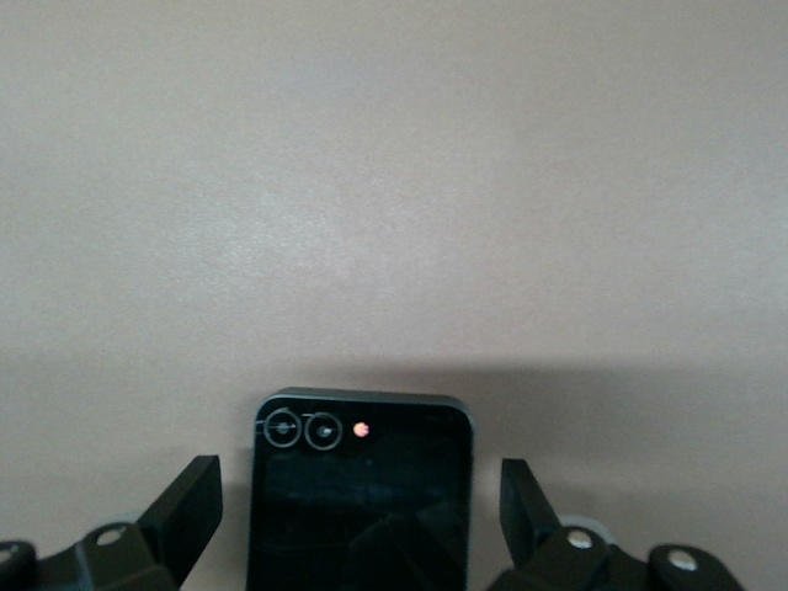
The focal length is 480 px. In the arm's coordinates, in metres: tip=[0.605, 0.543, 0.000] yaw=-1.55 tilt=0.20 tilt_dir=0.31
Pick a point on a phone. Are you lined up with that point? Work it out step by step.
Phone: pixel (362, 473)
Where the gripper would land: (365, 470)
Gap right in the image ≈ 0.000 m
Gap up in the image ≈ 0.003 m
Image right, in the arm's axes = (cos(yaw), sin(yaw)) = (cos(-1.55), sin(-1.55)) = (0.021, -1.000)
Image up, in the arm's axes = (-sin(yaw), cos(yaw)) = (1.000, 0.021)
Move = gap right · image right + gap up · image up = 0.000 · (0.021, -1.000) + 0.003 · (1.000, 0.021) = (0.003, 0.000) m
Target = tip + move = (0.605, 0.543) + (0.003, 0.000) = (0.608, 0.543) m
Length of the move = √(0.003² + 0.000²) = 0.003 m
Lined up (within 0.02 m)? 0.003 < 0.02, so yes
